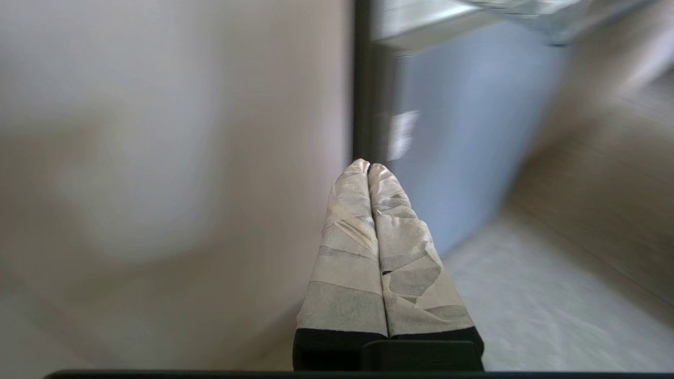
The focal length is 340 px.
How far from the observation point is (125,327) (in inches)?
21.67

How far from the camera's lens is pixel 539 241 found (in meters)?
1.22

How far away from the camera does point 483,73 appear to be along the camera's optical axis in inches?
25.12

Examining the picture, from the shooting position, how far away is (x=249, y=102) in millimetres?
461

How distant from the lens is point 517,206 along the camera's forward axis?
4.350ft

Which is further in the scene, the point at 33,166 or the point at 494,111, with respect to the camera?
the point at 494,111

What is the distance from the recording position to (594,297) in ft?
3.52

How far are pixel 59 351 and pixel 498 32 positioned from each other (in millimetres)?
843

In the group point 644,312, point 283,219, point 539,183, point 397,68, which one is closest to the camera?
point 397,68

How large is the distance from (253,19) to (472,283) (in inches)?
39.63

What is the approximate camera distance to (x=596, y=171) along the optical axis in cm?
145.6

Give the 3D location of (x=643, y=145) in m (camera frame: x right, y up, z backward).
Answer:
(1.397, 0.219, -1.576)

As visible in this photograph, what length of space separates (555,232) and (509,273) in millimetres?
273

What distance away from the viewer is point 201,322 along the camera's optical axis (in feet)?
2.20

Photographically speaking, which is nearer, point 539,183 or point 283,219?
point 283,219

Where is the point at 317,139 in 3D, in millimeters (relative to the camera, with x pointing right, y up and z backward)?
(-31, 91, -586)

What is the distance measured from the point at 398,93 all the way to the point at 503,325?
2.721 ft

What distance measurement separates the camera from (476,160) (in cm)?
85.9

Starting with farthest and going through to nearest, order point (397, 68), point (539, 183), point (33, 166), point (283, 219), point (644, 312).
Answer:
point (539, 183), point (644, 312), point (283, 219), point (397, 68), point (33, 166)

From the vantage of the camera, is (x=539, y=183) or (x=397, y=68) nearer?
(x=397, y=68)

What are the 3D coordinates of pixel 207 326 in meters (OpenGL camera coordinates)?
(-0.255, -0.264, -0.692)

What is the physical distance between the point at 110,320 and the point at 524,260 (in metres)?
1.16

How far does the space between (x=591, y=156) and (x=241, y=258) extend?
5.228ft
